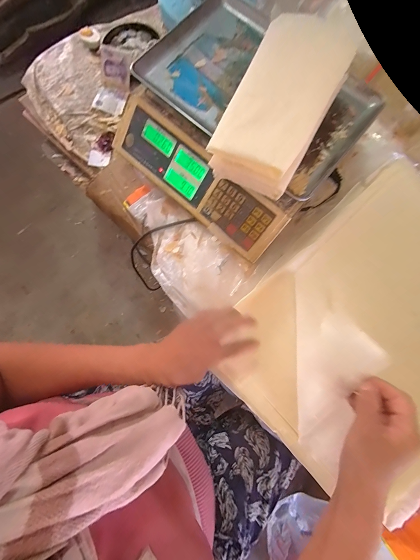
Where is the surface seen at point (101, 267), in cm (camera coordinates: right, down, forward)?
(-40.1, -4.5, 95.3)

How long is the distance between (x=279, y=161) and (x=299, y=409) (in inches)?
13.27

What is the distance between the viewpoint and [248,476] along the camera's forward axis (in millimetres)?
422

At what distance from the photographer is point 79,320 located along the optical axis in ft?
2.98

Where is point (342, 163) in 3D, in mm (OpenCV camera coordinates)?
(249, -220, 486)

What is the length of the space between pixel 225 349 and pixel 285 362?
0.11 meters

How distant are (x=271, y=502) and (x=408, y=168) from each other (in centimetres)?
62.7

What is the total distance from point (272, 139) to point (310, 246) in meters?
0.19

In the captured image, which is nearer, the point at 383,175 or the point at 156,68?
the point at 156,68

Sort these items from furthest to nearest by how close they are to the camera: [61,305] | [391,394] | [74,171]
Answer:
[61,305]
[74,171]
[391,394]

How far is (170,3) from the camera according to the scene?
1.884 feet

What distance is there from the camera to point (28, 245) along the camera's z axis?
0.97 m

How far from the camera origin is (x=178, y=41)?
41.0cm

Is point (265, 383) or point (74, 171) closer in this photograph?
point (265, 383)

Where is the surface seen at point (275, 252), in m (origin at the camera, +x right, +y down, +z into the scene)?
(0.113, -0.048, 0.443)

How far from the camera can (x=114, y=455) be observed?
0.579ft

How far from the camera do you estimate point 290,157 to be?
306 millimetres

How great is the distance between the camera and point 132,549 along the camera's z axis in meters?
0.20

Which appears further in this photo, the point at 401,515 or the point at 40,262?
the point at 40,262

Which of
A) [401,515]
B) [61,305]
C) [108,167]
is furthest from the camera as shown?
[61,305]

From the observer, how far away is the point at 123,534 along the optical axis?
20.8 cm

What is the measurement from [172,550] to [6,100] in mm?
1582

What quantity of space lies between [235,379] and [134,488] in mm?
230
